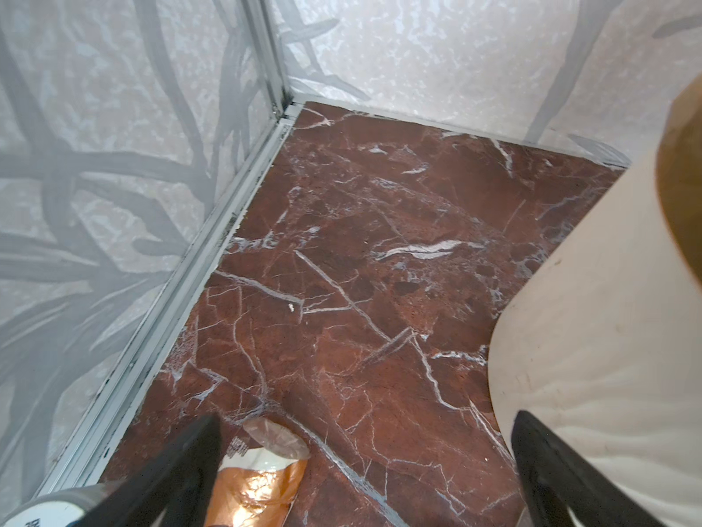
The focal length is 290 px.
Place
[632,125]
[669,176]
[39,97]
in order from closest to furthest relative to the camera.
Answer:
1. [669,176]
2. [39,97]
3. [632,125]

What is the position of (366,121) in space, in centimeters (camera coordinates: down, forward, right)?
(-19.0, 42.3, 2.3)

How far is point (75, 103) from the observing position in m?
0.249

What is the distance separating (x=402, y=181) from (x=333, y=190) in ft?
0.290

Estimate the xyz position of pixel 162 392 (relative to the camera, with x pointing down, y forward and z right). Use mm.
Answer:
(111, 280, -173)

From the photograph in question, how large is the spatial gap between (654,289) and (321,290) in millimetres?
258

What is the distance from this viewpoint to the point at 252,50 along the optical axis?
1.353ft

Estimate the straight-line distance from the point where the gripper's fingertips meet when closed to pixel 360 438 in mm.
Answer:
184

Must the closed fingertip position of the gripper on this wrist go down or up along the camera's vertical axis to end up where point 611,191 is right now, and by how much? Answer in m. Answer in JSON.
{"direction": "up", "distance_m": 0.085}

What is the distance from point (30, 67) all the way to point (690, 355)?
1.274ft

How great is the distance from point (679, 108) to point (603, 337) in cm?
8.6

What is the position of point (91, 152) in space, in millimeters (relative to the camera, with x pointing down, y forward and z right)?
(-91, 269, -226)

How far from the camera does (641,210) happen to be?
0.110 meters

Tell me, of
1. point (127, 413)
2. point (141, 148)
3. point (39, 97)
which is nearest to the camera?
point (39, 97)

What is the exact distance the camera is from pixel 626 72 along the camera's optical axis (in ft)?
1.033

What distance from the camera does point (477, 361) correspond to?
0.904ft

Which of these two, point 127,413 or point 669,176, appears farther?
point 127,413

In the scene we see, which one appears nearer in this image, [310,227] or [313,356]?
[313,356]

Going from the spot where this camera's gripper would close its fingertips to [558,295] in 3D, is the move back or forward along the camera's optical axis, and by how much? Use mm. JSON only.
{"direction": "forward", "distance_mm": 67}

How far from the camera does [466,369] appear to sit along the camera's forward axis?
0.896 ft

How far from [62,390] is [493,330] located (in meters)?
0.419

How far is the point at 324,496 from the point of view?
0.239 metres

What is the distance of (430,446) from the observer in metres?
0.249

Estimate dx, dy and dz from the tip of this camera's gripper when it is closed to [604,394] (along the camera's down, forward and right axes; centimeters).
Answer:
(0.2, 2.8, 10.5)

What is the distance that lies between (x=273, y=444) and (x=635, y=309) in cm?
21.2

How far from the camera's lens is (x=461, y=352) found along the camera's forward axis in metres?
0.280

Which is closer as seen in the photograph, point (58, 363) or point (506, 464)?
point (506, 464)
